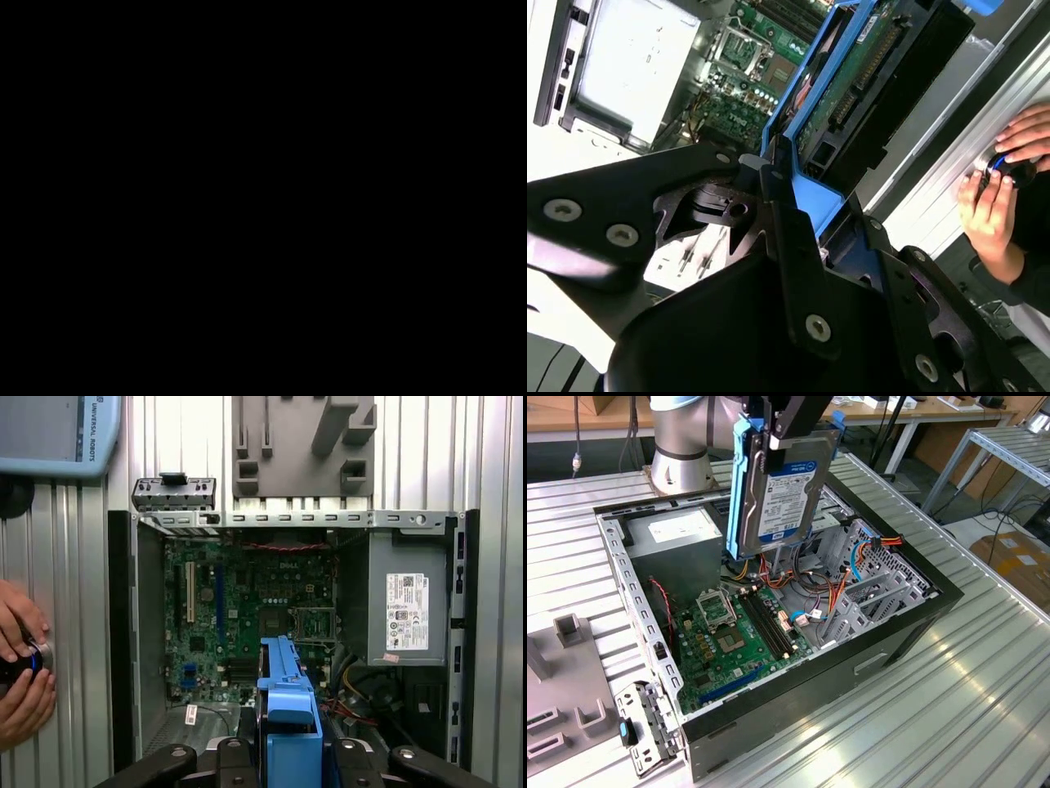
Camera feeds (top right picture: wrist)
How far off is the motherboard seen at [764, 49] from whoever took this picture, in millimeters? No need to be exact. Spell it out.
Four hundred eleven millimetres
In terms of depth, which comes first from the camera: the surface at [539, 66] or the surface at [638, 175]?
The surface at [638, 175]
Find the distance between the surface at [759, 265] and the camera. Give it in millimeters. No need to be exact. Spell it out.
Eighty-three millimetres
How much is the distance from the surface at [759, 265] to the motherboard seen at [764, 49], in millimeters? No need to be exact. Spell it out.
Three hundred eighty-six millimetres
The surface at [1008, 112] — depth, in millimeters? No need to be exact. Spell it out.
Four hundred eighty-three millimetres
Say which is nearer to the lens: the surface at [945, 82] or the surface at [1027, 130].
The surface at [945, 82]
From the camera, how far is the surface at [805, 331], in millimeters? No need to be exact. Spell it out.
Sixty-four millimetres
